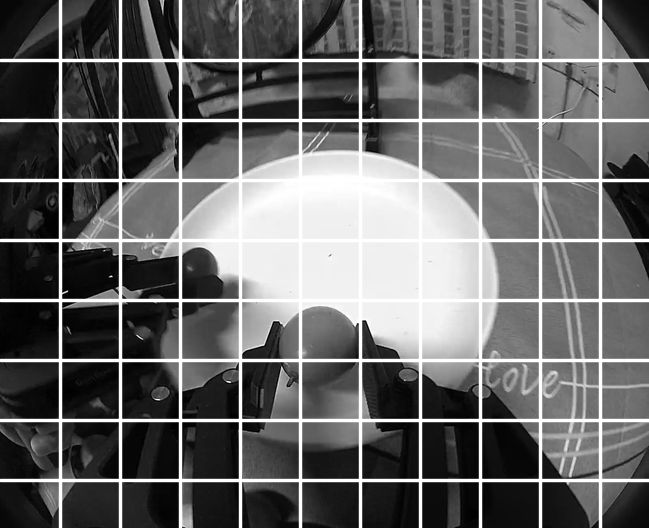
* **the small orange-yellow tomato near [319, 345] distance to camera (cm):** 9.1
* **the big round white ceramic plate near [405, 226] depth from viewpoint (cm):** 19.6
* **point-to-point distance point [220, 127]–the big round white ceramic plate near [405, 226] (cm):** 37.8
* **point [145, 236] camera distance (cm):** 25.6
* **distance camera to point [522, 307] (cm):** 13.9
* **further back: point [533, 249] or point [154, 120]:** point [154, 120]
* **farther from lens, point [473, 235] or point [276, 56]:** point [276, 56]
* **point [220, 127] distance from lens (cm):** 37.6
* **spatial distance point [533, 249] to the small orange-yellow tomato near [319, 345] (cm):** 20.9
